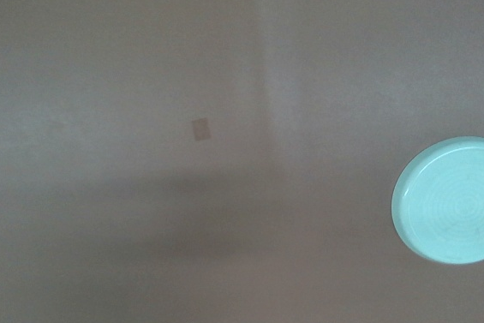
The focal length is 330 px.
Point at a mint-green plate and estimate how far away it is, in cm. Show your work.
Position in the image: (452, 203)
Opposite edges: (453, 138), (453, 263)
Size in pixels = 263 − 138 = 125 px
True size ≈ 17.3 cm
Depth = focal length × true size ÷ size in pixels = 330 × 17.3 ÷ 125 = 45.7 cm
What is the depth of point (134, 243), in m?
0.53
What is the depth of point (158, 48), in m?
0.46
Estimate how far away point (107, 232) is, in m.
0.53
